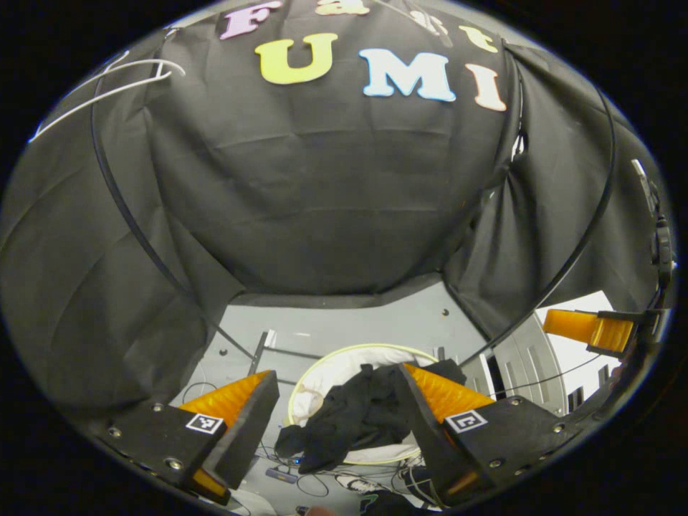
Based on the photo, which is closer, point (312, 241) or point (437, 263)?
point (312, 241)

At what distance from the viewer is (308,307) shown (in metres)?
1.164

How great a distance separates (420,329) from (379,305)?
0.845ft

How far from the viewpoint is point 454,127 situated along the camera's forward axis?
69.5cm

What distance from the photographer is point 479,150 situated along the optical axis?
0.760 m

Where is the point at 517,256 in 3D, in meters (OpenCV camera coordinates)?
(0.849, -0.014, 0.878)

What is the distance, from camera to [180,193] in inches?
30.86

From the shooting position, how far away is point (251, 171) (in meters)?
0.776

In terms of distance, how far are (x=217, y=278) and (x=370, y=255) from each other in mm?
800

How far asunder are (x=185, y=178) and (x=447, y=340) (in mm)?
1446

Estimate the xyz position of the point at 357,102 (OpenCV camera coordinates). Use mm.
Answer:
(54, -639, 641)

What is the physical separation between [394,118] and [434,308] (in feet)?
3.355

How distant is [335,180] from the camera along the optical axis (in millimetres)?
821

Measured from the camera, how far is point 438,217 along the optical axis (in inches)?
37.19

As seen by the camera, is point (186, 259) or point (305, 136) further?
point (186, 259)

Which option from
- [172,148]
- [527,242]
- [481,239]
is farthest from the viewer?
[481,239]

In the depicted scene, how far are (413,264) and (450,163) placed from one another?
0.581m

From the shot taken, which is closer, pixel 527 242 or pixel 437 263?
pixel 527 242

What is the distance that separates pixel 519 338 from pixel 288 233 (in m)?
0.986

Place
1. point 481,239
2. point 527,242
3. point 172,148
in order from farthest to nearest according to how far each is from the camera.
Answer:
point 481,239
point 527,242
point 172,148

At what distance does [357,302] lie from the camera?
1.179 metres

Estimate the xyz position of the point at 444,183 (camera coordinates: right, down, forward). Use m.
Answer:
(0.424, -0.357, 0.846)

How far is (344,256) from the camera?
1048mm
